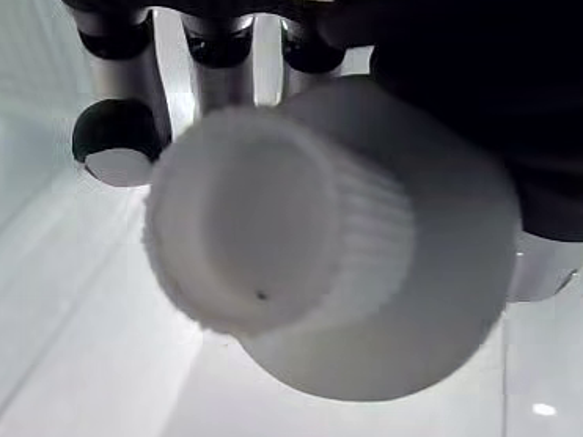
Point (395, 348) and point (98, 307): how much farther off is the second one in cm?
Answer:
approx. 92.0 centimeters
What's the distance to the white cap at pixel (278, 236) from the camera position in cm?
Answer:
approx. 6.4 centimeters
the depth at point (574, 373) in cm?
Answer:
approx. 116.4 centimeters
